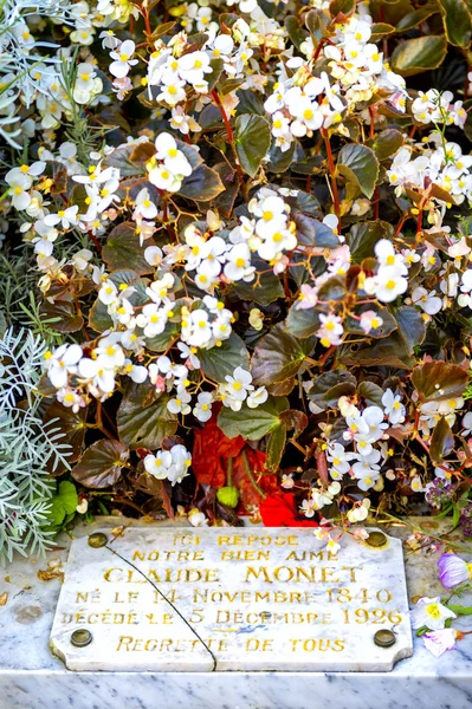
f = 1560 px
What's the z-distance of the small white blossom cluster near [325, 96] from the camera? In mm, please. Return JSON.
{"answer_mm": 1636}

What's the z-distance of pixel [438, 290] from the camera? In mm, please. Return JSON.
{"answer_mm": 1800}

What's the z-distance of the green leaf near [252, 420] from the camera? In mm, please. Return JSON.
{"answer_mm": 1728}

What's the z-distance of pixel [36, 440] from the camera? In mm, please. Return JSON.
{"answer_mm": 1741}

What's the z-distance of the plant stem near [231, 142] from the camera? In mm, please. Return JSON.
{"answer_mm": 1726}

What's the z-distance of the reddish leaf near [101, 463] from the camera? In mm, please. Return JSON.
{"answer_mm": 1764}

